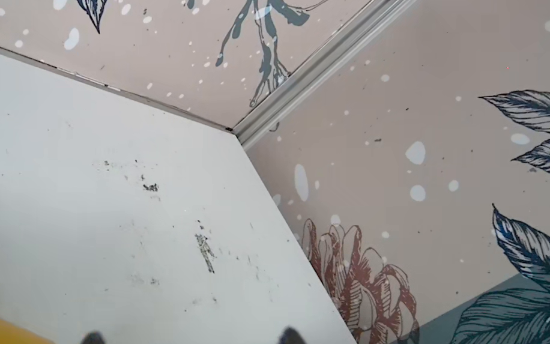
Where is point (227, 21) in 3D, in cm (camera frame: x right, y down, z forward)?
(-7.3, -21.5, 59.6)

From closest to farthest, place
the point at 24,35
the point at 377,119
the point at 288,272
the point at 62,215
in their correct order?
the point at 62,215 → the point at 24,35 → the point at 288,272 → the point at 377,119

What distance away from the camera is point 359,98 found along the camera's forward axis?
2.566 ft

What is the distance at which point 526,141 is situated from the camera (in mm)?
674

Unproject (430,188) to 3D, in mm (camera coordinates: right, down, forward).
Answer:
(238, 18, 724)

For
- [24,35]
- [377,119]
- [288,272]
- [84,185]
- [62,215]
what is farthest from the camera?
[377,119]

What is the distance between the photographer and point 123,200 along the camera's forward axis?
39.5 centimetres

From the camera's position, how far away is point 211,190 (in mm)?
574

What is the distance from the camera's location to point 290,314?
21.92 inches

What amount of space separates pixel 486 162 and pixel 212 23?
457mm

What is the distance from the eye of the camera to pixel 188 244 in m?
0.450

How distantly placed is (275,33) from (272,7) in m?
0.060

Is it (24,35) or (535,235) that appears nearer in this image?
(24,35)

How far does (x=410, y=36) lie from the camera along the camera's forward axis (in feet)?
2.463

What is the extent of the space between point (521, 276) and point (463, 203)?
10.9 cm

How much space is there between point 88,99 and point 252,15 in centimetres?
29.6

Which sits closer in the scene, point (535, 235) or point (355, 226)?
point (535, 235)

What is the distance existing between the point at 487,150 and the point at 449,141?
5.1 centimetres

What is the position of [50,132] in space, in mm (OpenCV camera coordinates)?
(-217, -34, 356)

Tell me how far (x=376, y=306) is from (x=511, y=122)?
33.7 centimetres

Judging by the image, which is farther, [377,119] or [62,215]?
[377,119]

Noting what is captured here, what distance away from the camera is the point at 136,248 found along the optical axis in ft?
1.228

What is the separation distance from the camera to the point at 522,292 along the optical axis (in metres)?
0.671
